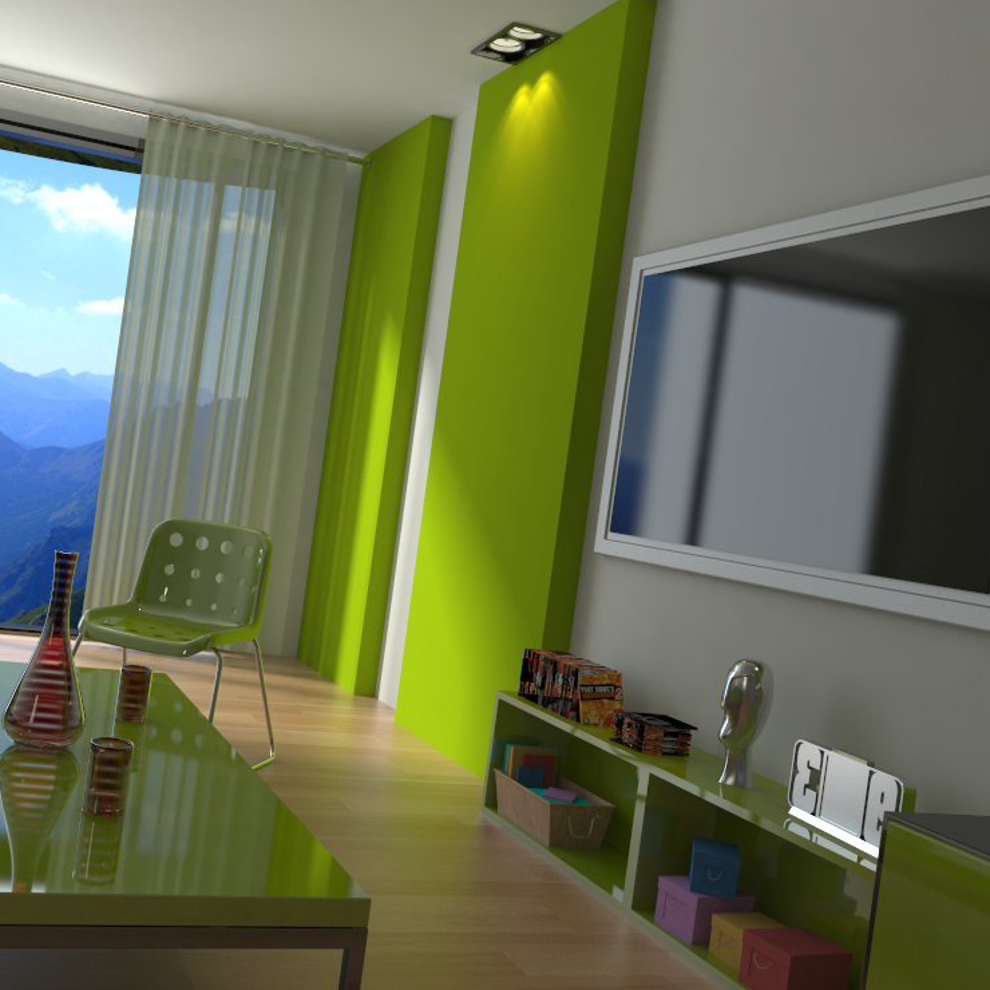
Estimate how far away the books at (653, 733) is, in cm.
309.2
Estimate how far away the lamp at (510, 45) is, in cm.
436.6
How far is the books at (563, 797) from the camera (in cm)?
343.8
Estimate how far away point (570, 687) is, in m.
3.41
